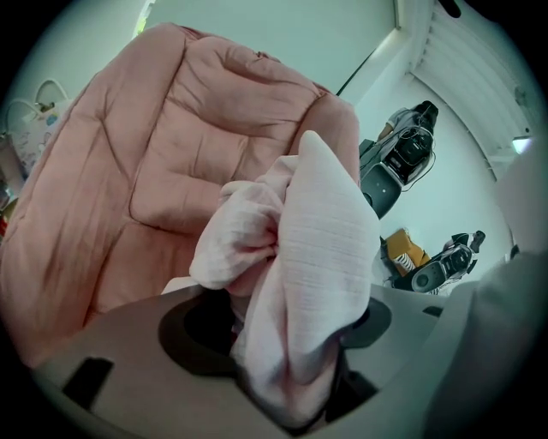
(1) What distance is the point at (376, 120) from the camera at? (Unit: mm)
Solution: Roughly 1495 mm
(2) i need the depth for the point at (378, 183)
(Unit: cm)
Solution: Roughly 98.9 cm
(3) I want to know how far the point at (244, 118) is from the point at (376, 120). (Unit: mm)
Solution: Roughly 2499 mm
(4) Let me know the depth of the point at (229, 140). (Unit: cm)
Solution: Roughly 27.9 cm
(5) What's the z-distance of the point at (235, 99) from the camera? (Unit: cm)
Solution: Roughly 22.3 cm
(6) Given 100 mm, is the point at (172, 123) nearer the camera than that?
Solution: Nope
